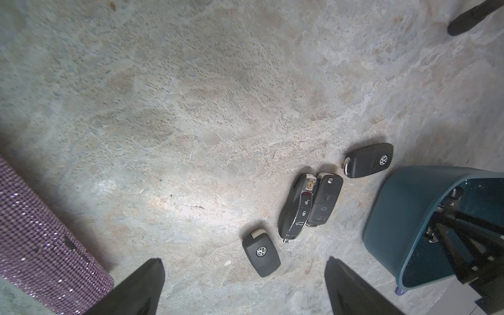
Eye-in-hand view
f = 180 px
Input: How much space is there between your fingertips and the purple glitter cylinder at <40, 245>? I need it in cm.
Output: 13.7 cm
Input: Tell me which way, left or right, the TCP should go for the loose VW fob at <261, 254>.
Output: Right
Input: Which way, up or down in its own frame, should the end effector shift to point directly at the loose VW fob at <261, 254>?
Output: Down
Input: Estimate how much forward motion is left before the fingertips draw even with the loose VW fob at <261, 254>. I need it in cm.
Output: 7.5 cm
